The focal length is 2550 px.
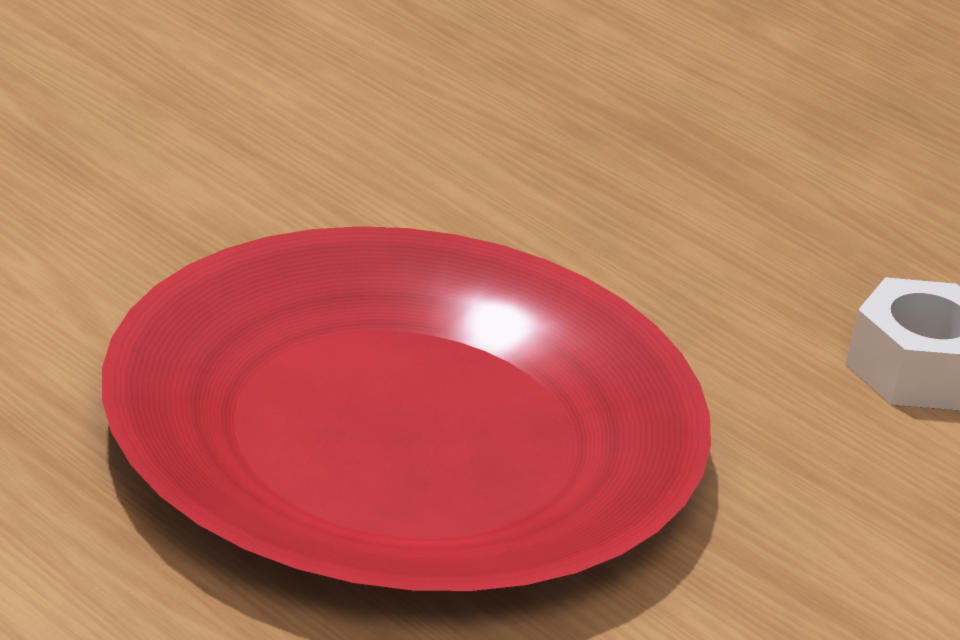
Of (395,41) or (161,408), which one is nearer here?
(161,408)

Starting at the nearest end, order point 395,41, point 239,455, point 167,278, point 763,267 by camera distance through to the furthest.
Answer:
point 239,455, point 167,278, point 763,267, point 395,41

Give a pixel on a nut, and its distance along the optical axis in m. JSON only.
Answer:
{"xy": [910, 343], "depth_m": 0.752}

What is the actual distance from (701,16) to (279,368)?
11.59 inches

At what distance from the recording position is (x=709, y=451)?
27.63 inches

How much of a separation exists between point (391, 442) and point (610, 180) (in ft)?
0.575

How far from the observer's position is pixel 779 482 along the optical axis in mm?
723

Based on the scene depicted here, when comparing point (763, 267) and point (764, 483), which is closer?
point (764, 483)

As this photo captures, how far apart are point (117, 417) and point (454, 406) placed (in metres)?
0.100

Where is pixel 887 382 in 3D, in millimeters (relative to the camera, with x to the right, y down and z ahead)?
(121, 19, 760)

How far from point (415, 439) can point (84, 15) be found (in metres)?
0.266

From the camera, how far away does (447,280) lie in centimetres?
76.6

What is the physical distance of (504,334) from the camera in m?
0.755

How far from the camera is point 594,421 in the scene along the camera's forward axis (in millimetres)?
724

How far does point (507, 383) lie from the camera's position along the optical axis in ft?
2.427

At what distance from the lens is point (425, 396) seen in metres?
0.730

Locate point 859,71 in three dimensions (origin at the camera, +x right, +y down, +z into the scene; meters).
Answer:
(0.139, -0.091, 0.936)

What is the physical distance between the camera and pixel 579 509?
686 millimetres
